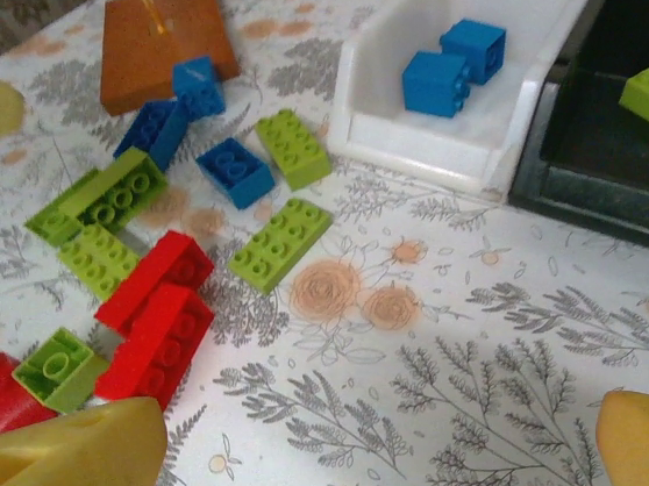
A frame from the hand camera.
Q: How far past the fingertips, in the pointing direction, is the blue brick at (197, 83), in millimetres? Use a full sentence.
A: The fingertips would draw even with the blue brick at (197, 83) after a forward move of 311 mm.
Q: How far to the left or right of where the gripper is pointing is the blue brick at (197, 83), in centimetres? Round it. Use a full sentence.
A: The side-to-side move that centers the gripper on the blue brick at (197, 83) is 14 cm left.
